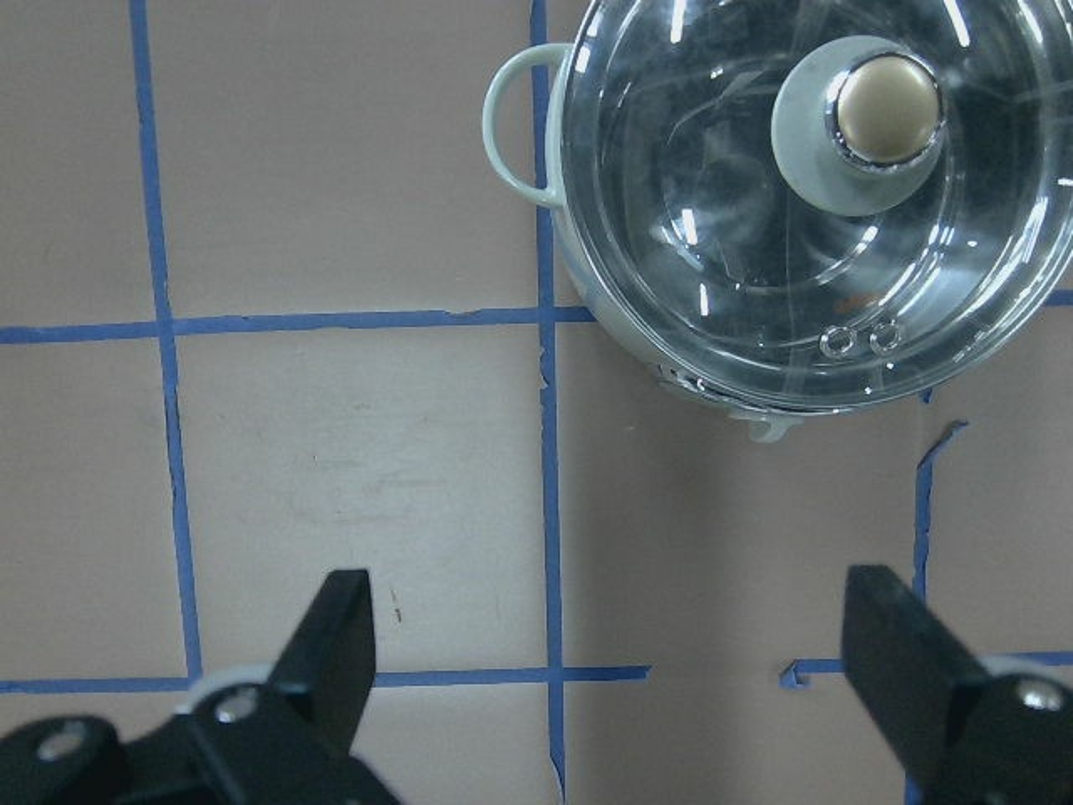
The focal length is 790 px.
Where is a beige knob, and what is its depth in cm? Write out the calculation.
Position in the image: (889, 108)
Endpoints: (865, 157), (914, 60)
Apparent size = sqrt((914 - 865)^2 + (157 - 60)^2) = 109 px
Physical size: about 3.9 cm
Distance = focal length * physical size / apparent size = 790 * 3.9 / 109 = 28.3 cm
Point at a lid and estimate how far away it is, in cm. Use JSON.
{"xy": [822, 192], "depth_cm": 30.7}
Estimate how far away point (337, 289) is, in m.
0.48
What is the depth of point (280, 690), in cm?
10.9
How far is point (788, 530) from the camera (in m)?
0.50
